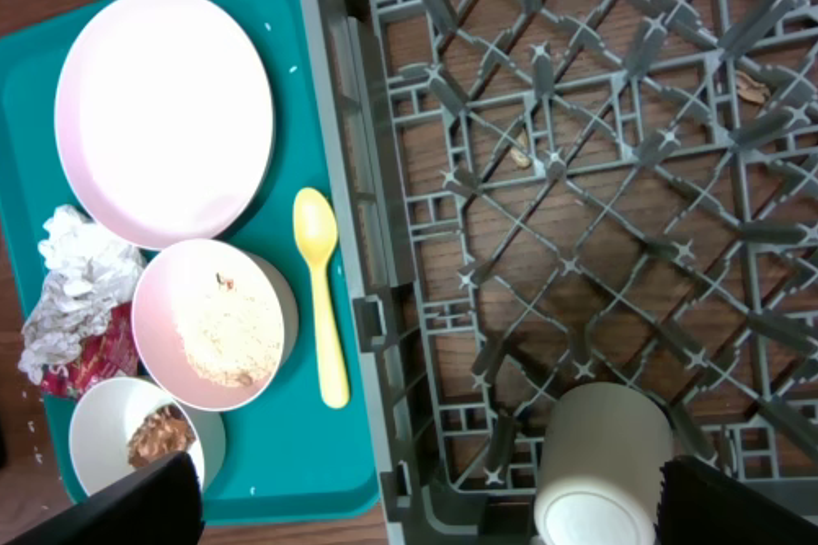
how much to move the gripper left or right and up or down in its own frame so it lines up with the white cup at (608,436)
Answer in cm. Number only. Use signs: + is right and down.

[9.3, 11.3]

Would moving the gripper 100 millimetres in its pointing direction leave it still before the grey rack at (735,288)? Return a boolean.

True

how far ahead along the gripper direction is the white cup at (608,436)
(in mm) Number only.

146

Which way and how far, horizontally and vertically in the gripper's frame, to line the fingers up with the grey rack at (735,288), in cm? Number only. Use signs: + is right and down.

[18.4, 6.0]

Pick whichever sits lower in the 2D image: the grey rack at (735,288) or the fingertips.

The fingertips

